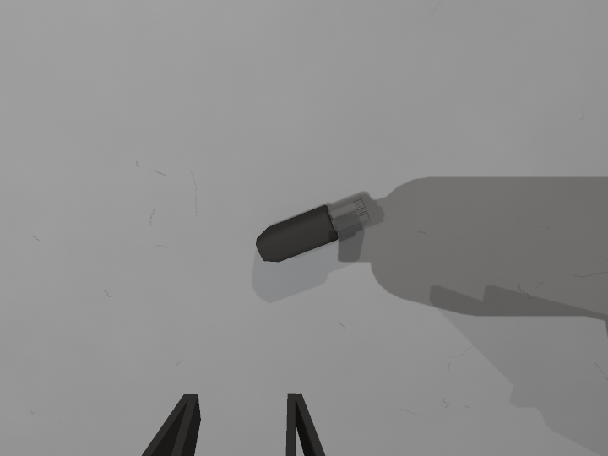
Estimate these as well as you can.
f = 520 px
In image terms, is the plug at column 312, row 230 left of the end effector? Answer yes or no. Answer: no
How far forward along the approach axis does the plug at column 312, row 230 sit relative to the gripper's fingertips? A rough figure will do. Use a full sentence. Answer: To be level with the plug at column 312, row 230, the gripper must still advance 11 centimeters.
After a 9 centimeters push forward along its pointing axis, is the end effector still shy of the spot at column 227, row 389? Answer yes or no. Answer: yes
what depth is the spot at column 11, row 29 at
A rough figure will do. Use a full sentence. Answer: Looking through the camera, the spot at column 11, row 29 is about 20 centimeters away.
